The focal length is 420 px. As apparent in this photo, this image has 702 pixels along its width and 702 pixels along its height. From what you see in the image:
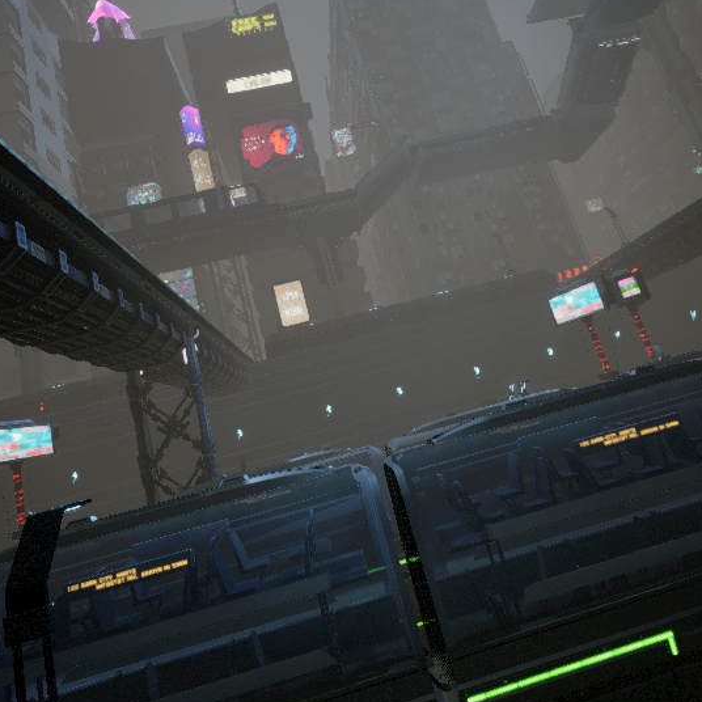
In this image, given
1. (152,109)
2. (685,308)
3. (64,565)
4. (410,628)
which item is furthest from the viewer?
(152,109)

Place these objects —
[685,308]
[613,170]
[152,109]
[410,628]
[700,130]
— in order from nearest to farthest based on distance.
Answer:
[410,628] < [685,308] < [700,130] < [152,109] < [613,170]

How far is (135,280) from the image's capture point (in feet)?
43.9

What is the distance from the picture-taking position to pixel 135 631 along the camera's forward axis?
20.7ft

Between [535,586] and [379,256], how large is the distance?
57.6m

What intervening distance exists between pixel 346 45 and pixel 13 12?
46.5 metres

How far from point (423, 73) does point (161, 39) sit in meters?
31.3

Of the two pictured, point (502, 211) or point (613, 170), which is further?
point (613, 170)

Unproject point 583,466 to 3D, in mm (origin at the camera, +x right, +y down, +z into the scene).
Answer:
(3995, 1979, 7282)

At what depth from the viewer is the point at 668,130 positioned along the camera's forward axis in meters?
64.8

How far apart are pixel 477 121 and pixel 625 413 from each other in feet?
149

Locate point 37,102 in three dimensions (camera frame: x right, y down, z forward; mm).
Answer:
(-42651, -33830, 55903)

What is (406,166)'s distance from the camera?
38.4m

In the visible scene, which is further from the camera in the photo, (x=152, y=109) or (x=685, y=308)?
(x=152, y=109)

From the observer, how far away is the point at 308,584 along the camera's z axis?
651cm

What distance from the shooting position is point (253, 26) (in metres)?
49.5

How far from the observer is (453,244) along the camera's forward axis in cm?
4603

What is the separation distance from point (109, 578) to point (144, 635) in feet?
3.25

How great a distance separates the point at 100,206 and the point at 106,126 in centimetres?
988

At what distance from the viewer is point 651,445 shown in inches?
299

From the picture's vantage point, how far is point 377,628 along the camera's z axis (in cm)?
857

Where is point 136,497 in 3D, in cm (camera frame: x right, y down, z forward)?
(-1491, 1010, 2931)

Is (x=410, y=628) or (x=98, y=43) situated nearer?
(x=410, y=628)
